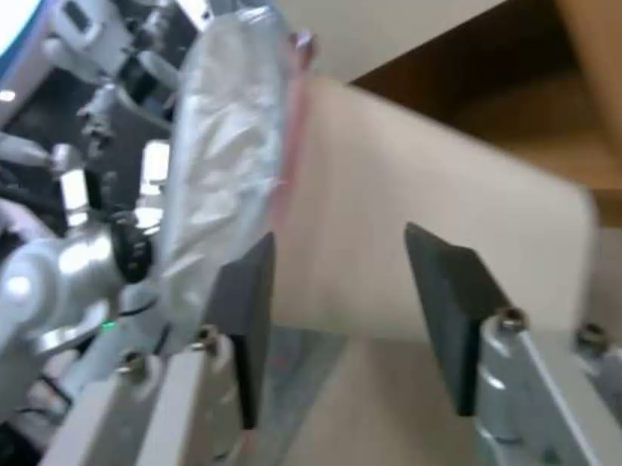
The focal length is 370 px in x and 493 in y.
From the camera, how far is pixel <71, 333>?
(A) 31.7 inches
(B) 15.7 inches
B

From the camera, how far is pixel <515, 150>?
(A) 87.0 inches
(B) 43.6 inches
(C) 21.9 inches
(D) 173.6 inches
C

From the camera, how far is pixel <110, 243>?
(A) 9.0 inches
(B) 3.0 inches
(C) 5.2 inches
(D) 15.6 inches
D

